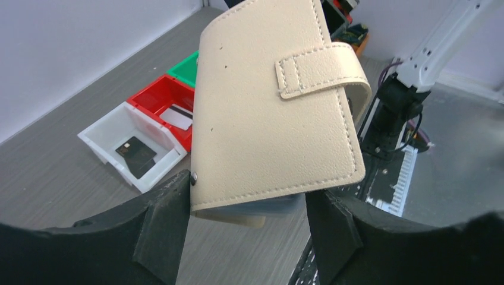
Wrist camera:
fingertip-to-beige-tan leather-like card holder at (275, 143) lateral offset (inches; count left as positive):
-0.5
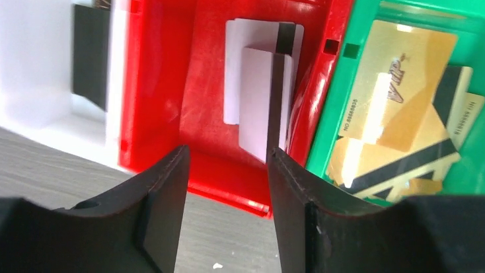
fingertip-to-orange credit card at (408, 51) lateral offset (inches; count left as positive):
-4.8
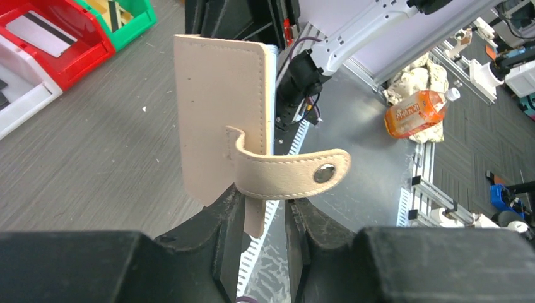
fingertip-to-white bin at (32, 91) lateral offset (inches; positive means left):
13.8
